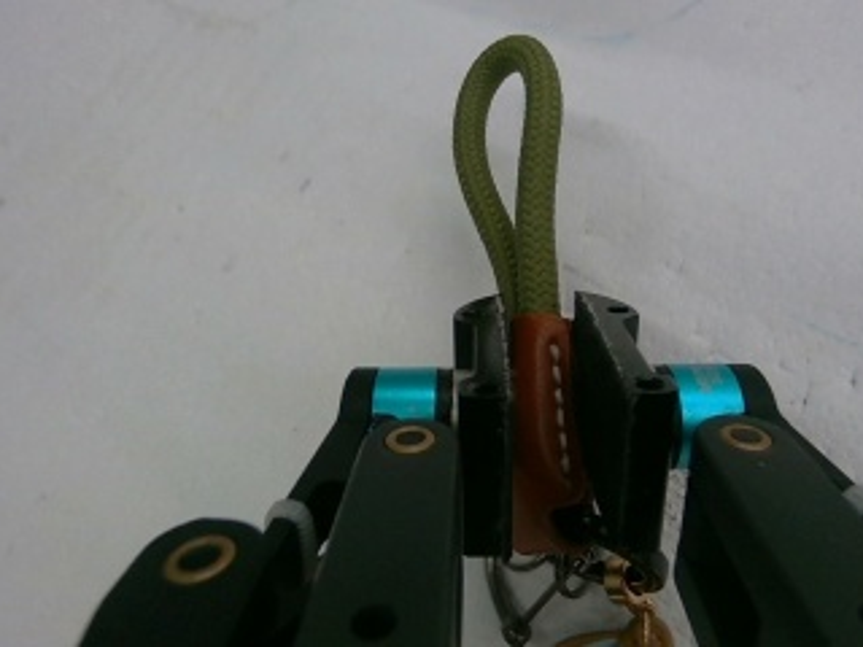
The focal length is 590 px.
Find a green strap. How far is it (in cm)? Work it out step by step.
Location: (521, 287)
Edges: (507, 39), (507, 311)
Apparent span = 311 - 39 = 272 px
Physical span ~ 5.5 cm
Depth = focal length * physical span / apparent span = 590 * 5.5 / 272 = 11.9 cm
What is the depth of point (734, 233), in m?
0.137
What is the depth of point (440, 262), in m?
0.154
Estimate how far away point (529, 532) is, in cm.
9.3
